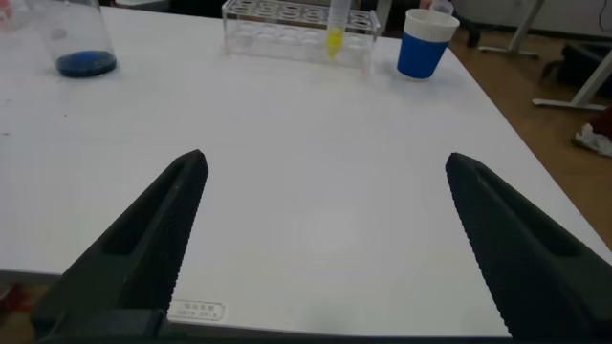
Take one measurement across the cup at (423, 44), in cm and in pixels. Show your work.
Actual span ≈ 6.2 cm
Opposite edges: (402, 41), (444, 48)
Span in pixels = √((444 - 402)² + (48 - 41)²) = 43 px
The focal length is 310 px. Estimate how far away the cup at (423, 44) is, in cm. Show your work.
Distance from the camera = focal length × actual span / span in pixels = 310 × 6.2 / 43 = 44.7 cm
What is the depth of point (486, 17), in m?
3.188
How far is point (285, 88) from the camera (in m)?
0.444
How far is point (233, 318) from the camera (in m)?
0.209
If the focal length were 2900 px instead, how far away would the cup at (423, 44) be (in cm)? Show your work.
Distance from the camera = focal length × actual span / span in pixels = 2900 × 6.2 / 43 = 418.1 cm
